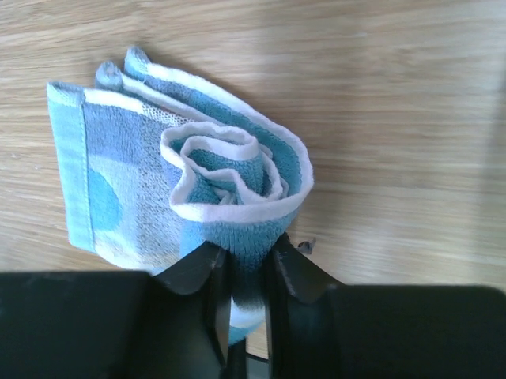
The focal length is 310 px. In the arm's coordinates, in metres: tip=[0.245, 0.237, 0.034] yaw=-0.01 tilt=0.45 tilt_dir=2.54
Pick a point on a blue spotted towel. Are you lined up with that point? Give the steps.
Blue spotted towel: at (168, 149)
Going straight down, the gripper lands at: (265, 199)
Offset right in the picture ≈ -0.028 m
Offset up in the picture ≈ 0.042 m
Picture right, in the arm's axes = (cos(yaw), sin(yaw)) = (cos(-0.01), sin(-0.01)) = (1.000, -0.010)
Picture up, in the arm's axes = (-sin(yaw), cos(yaw)) = (0.010, 1.000)
Move = offset right · picture right + offset up · picture up = -0.028 · (1.000, -0.010) + 0.042 · (0.010, 1.000) = (-0.028, 0.042) m
Target = tip + move = (0.245, 0.237) + (-0.028, 0.042) = (0.217, 0.279) m
Distance to move = √((-0.028)² + 0.042²) = 0.050 m
Lined up (within 0.02 m)? 0.050 ≥ 0.02, so no
